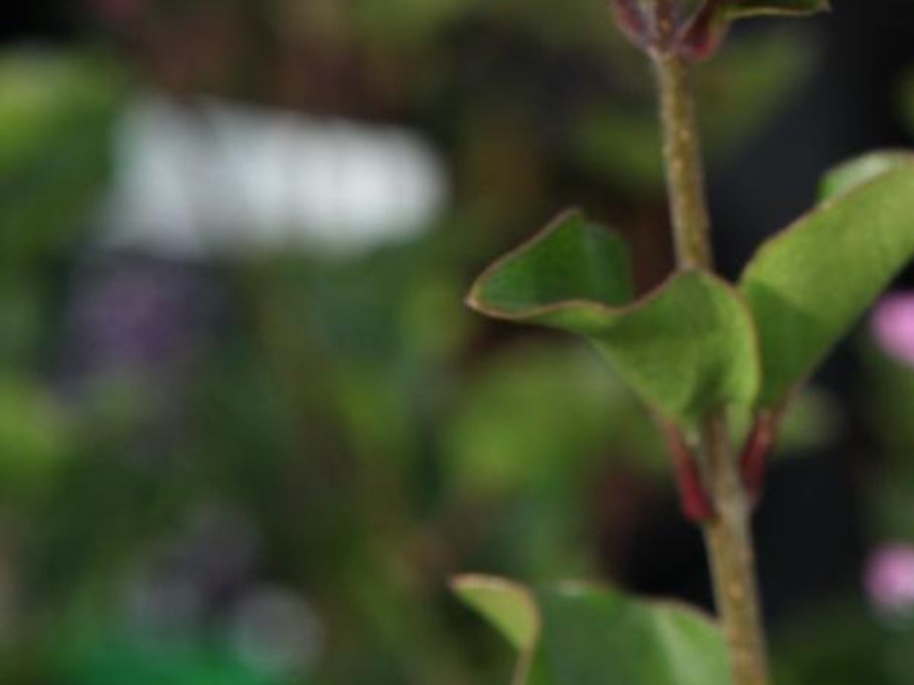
Tell me the distance from the viewpoint to the green leaf at [628, 335]. In cm, please.
26.1 cm
